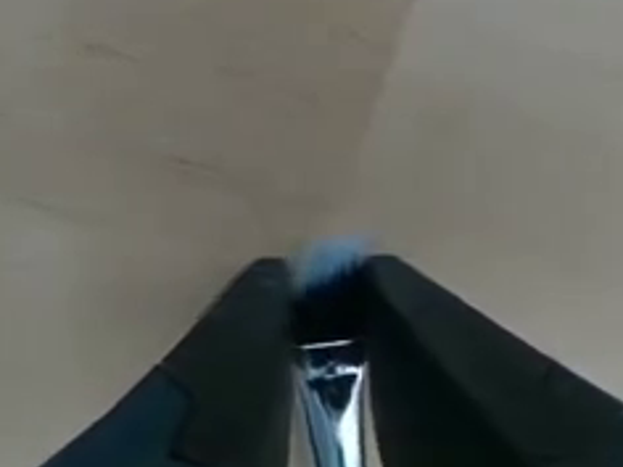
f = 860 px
[request] Report the depth value at point (x=603, y=80). Answer in m.
[reply] 0.11
[request] 0.04 m — is point (x=468, y=404) closer than that to the camera?
[reply] Nope
[request] Point (x=56, y=273) — depth, in m?
[reply] 0.11
[request] Is point (x=574, y=241) more than 0.061 m from where the picture was taken?
[reply] Yep
[request] Let me know the depth of point (x=252, y=146). Answer in m.
[reply] 0.11
[request] Give me the depth of point (x=494, y=30). Answer in m.
[reply] 0.10
[request] Has point (x=312, y=138) got more than 0.2 m of space between it and the camera?
[reply] Nope
